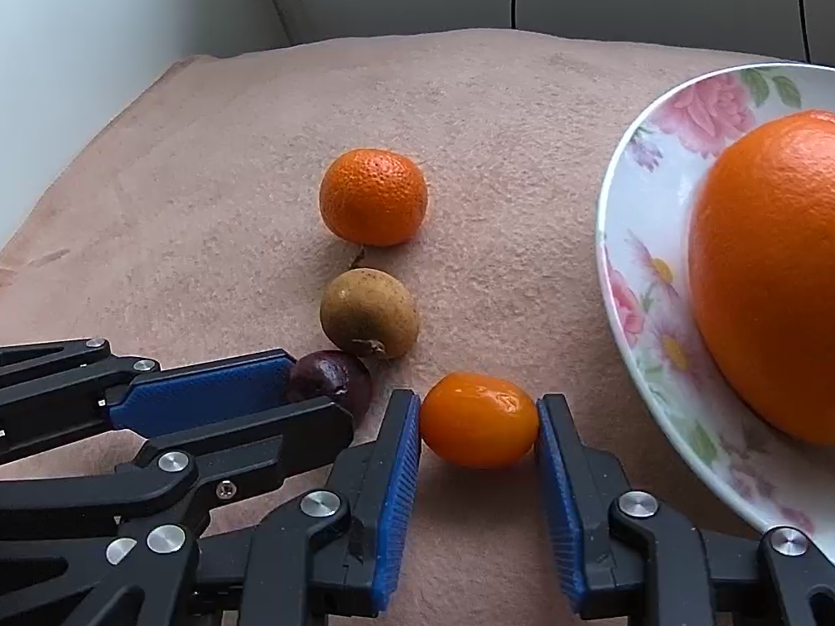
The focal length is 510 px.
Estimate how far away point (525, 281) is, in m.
0.159
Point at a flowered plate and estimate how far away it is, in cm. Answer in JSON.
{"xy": [643, 253], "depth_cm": 12.6}
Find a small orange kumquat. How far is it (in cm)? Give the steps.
Position in the image: (479, 421)
Edges: (469, 469), (489, 376)
Size in pixels = √((489 − 469)² + (469 − 376)²) = 95 px
Actual size ≈ 2.2 cm
Distance from the camera = focal length × actual size ÷ size in pixels = 510 × 2.2 ÷ 95 = 11.8 cm
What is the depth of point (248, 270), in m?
0.189
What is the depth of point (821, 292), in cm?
7.4
